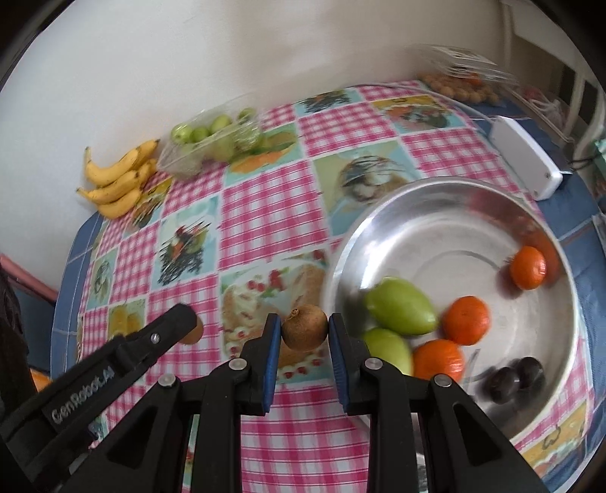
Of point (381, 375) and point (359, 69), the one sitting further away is point (359, 69).
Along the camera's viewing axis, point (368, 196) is 9 in out.
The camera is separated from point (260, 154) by 12 in.
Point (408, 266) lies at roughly 7 in from the camera.
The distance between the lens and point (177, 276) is 10 in.
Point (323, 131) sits 11 in from the camera.
